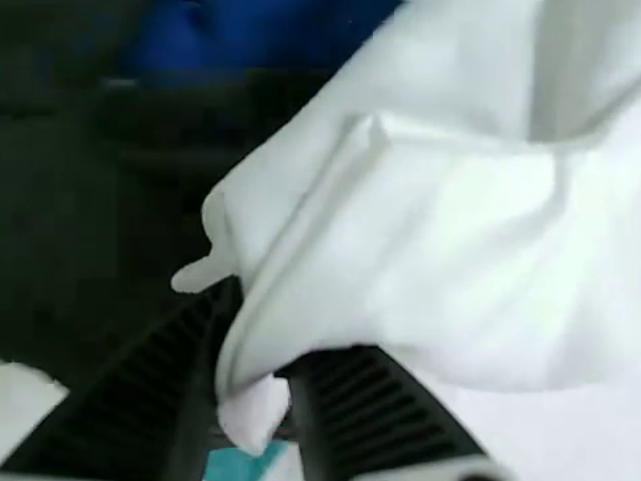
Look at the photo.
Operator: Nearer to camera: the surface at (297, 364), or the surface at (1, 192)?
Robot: The surface at (297, 364).
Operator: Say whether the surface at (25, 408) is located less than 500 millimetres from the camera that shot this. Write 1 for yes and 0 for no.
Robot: 1
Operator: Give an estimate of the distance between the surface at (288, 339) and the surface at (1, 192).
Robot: 151 millimetres.
